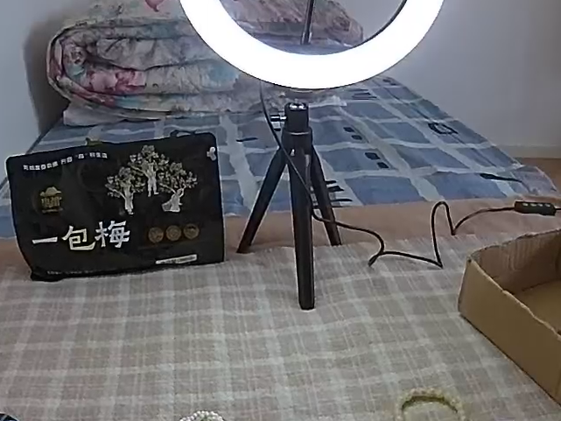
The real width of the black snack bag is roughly 14.4 centimeters.
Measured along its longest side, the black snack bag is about 23.4 centimeters.
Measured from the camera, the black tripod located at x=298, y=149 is 53.8 centimeters away.
